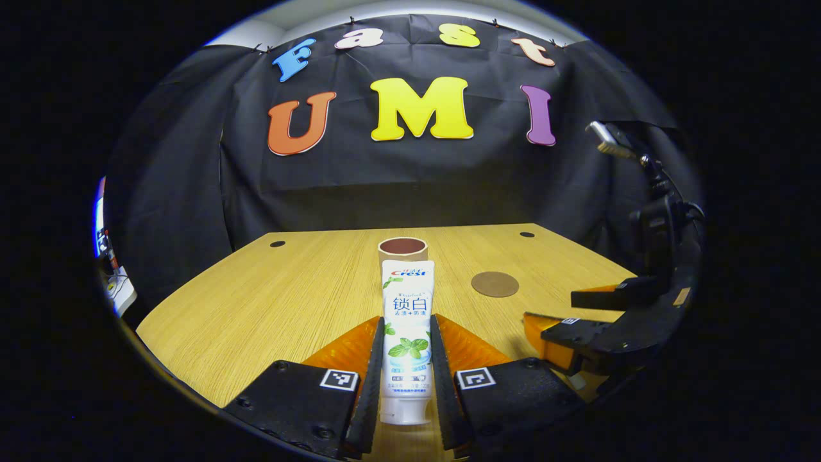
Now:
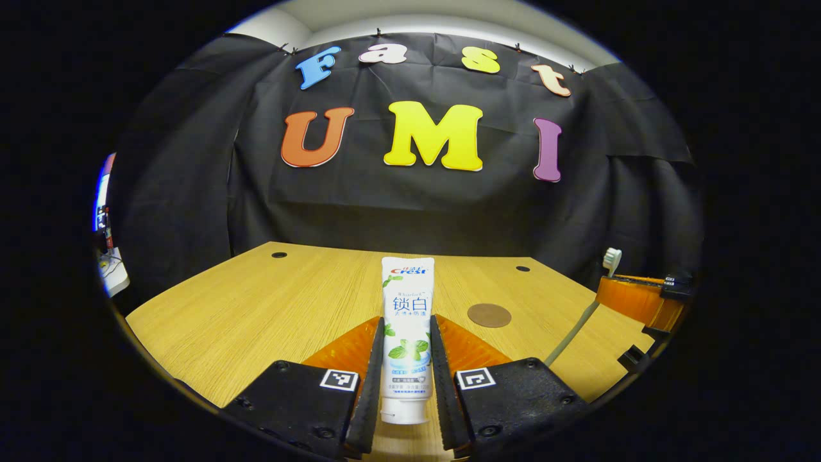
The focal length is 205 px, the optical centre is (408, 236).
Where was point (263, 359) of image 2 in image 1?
[261, 347]
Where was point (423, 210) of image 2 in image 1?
[417, 182]
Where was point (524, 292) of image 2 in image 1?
[530, 258]
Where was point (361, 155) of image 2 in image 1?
[348, 135]
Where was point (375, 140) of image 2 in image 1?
[360, 119]
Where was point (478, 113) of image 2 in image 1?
[463, 83]
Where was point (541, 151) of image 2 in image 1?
[532, 116]
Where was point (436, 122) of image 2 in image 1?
[420, 95]
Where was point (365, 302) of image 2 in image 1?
[363, 278]
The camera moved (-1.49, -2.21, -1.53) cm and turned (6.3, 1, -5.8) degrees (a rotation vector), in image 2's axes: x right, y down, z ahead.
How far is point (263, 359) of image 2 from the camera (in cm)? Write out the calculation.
Match in image 1: (261, 347)
Lens distortion: too large to triangulate
Depth by eye ≈ 16.9 cm
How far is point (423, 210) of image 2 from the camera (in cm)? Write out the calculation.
Match in image 1: (417, 182)
Lens distortion: too large to triangulate
Depth by eye ≈ 66.4 cm
